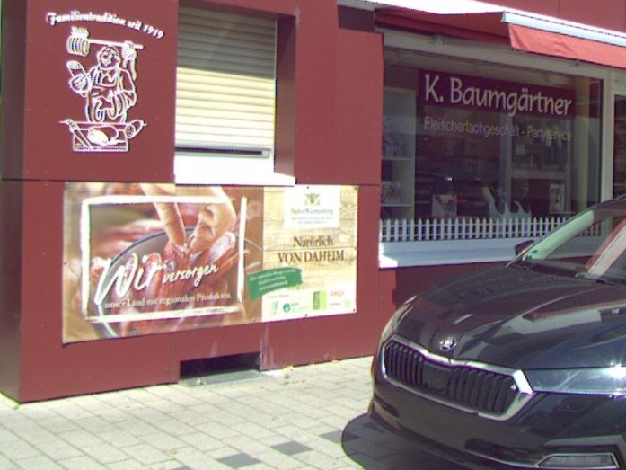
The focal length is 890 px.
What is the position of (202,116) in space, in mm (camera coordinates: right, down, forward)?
(-833, -859, 6667)

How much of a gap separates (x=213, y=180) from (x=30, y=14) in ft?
5.47

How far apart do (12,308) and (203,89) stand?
80.4 inches

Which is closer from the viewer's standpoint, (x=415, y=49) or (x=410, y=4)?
(x=410, y=4)

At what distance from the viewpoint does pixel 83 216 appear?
5795 millimetres

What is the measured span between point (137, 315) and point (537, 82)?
487 centimetres

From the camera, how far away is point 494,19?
265 inches

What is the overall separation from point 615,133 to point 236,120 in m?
6.23

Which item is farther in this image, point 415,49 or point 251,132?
point 415,49

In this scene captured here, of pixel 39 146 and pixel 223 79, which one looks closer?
pixel 39 146

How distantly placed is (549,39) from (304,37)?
1.83 metres

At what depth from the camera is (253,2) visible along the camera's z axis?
652 cm

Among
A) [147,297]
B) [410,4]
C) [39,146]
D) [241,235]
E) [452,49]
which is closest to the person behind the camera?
[39,146]

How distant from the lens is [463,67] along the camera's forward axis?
8.96 meters

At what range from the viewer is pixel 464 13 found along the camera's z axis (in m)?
6.74

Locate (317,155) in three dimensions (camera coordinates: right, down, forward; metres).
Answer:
(0.03, -0.61, 6.99)

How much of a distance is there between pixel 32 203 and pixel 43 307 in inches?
25.0

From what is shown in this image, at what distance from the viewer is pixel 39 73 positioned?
5576mm

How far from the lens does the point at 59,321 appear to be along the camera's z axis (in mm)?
5751

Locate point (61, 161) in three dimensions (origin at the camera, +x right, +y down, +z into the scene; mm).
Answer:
(-1611, -459, 5698)

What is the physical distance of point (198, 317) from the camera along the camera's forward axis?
637 centimetres

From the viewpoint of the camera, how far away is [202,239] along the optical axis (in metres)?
6.38

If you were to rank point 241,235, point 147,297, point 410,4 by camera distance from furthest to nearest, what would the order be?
point 410,4
point 241,235
point 147,297
